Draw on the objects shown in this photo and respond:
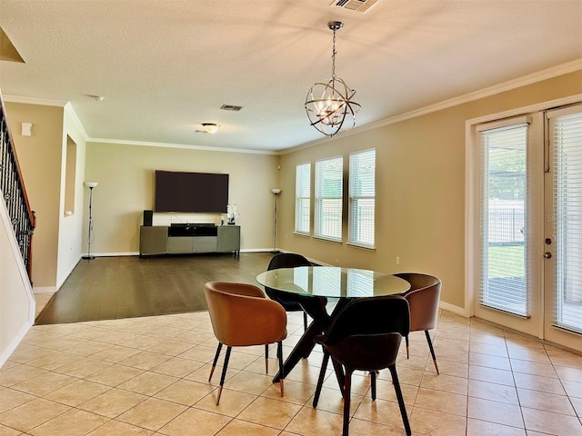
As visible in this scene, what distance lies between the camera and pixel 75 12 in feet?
8.64

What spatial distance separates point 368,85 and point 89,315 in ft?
13.0

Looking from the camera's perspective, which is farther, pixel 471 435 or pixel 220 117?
pixel 220 117

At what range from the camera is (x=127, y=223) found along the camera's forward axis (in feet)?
27.5

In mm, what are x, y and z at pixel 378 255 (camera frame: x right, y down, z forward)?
(1365, 587, 5824)

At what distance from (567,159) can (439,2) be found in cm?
198

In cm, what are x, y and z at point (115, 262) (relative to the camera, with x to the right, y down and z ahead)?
(-350, 90, 745)

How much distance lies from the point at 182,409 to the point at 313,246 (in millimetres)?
5798

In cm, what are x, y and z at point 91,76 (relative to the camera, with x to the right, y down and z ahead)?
(-213, -151, 400)

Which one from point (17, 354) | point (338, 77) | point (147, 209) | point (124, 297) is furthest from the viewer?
point (147, 209)

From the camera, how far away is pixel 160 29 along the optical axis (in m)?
2.88

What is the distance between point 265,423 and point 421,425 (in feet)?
2.89

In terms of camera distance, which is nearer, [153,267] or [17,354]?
[17,354]

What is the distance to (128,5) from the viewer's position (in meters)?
2.55

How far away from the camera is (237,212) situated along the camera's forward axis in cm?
931

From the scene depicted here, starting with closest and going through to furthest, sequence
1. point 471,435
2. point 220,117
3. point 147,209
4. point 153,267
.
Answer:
point 471,435, point 220,117, point 153,267, point 147,209

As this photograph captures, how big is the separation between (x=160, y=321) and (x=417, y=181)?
3.65m

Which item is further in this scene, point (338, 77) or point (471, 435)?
point (338, 77)

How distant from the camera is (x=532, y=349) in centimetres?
330

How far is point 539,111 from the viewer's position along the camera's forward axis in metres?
3.56

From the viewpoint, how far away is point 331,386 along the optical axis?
2.57 m

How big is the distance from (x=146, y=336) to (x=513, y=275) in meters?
3.65

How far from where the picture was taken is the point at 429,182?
4.86m
